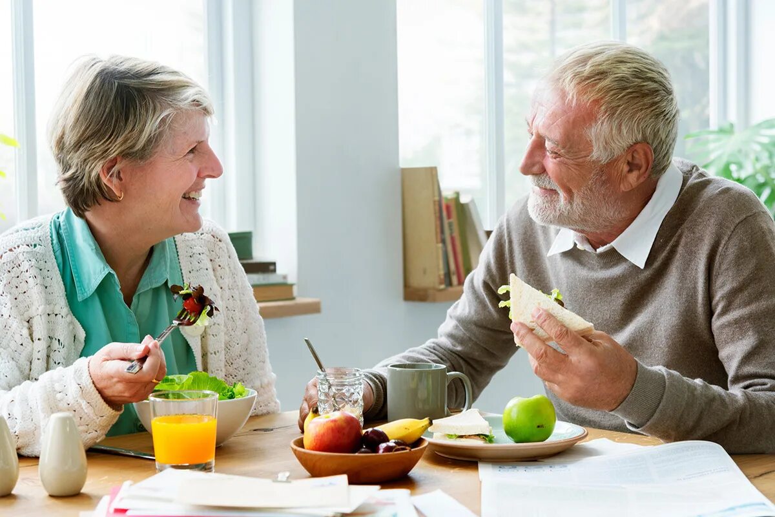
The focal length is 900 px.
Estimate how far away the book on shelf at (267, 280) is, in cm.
280.7
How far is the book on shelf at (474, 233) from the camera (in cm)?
341.2
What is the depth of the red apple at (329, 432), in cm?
123.9
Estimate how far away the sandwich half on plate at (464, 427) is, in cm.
143.5
